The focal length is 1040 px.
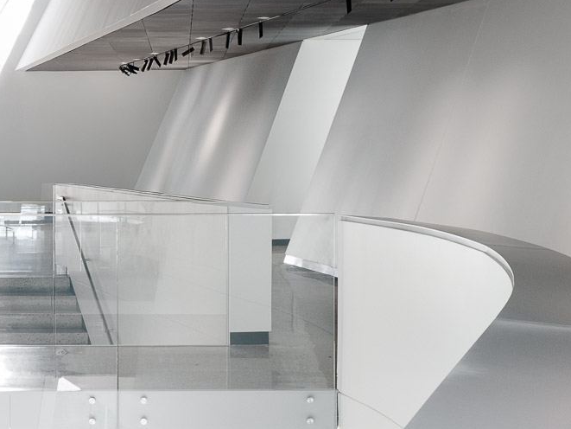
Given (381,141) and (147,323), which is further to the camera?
(381,141)

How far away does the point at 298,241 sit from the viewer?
6734mm

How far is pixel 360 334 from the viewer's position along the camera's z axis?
20.9ft

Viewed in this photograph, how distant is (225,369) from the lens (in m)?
6.97

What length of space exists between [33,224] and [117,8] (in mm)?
5337

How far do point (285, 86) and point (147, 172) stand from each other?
6.03 meters

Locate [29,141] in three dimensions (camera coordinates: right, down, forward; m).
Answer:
(-5.01, -1.44, 20.41)

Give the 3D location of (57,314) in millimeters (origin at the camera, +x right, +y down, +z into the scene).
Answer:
(-1561, 679, 7209)

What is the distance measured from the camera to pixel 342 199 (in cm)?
1329

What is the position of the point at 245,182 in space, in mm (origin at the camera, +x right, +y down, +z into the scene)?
(-607, -500, 15931)

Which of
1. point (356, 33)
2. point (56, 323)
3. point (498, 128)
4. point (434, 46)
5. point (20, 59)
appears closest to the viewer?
point (56, 323)

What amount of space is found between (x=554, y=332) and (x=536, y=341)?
3.6 inches

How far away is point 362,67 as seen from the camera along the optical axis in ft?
45.3

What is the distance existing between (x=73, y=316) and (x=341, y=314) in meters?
1.91

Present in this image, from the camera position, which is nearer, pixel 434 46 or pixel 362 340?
pixel 362 340

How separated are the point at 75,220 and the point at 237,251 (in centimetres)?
136

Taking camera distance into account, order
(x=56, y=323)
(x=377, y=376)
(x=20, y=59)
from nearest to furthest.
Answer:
(x=377, y=376)
(x=56, y=323)
(x=20, y=59)

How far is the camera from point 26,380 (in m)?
7.03

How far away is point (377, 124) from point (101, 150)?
9499 millimetres

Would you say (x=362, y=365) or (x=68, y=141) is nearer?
(x=362, y=365)

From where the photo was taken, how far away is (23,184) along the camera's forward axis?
20433 mm

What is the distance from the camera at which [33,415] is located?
698cm

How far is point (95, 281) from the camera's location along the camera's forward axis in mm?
7288
